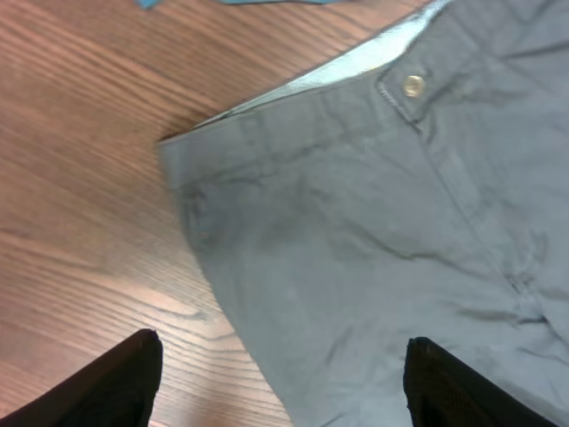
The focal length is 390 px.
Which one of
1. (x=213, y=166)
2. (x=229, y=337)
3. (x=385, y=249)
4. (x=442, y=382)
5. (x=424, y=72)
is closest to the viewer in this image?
(x=442, y=382)

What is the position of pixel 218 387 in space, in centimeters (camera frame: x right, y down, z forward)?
(-6.0, 15.8, 34.8)

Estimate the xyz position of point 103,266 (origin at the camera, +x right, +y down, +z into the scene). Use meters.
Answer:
(-0.150, 0.044, 0.318)

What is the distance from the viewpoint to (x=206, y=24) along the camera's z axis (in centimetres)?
27.8

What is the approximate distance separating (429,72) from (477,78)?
1.23 inches

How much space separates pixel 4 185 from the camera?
11.86 inches

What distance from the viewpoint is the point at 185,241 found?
315 mm

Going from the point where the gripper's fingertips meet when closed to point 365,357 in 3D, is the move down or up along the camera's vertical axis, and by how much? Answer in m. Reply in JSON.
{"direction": "down", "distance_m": 0.075}

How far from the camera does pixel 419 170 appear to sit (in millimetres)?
256

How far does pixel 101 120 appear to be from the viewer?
29.2cm

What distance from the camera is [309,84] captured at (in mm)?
289

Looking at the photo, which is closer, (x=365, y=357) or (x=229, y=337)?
(x=365, y=357)

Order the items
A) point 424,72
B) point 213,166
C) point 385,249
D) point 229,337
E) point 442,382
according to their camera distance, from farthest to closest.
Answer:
point 229,337
point 213,166
point 385,249
point 424,72
point 442,382

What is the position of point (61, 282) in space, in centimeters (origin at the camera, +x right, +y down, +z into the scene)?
(-18.7, 5.8, 32.1)

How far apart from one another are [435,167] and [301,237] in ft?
0.33

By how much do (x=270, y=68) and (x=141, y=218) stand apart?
15.5 centimetres

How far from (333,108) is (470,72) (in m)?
0.09

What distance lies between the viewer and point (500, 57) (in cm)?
24.2

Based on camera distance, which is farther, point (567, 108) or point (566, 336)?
point (566, 336)

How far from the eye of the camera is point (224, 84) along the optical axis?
288 millimetres

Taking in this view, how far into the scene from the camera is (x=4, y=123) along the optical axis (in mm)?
291

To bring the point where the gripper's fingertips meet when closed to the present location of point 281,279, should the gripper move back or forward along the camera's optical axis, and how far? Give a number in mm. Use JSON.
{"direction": "forward", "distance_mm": 182}

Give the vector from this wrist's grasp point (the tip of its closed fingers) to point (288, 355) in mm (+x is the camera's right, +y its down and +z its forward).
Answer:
(4, 75, 199)

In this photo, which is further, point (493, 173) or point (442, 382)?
point (493, 173)

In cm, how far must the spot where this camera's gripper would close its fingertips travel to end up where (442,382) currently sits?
3.8

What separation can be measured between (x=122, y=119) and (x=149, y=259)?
113mm

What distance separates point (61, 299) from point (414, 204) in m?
0.30
